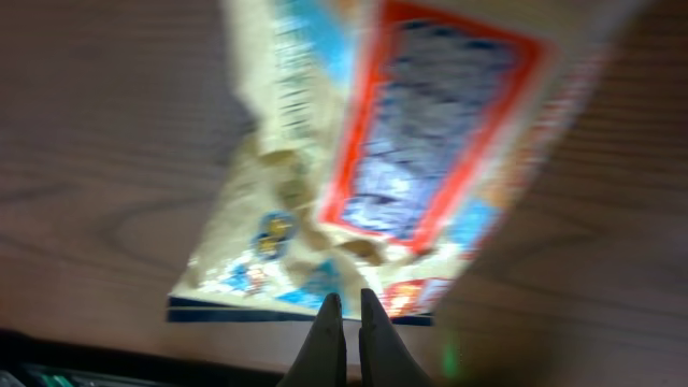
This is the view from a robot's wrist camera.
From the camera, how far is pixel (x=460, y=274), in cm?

About 20.1 cm.

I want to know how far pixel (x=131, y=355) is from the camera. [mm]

About 322 mm.

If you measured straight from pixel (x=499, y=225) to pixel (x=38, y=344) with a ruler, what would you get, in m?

About 0.422 m.

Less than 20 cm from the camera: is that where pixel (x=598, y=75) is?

Yes.

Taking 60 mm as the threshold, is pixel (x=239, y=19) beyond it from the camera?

Yes.

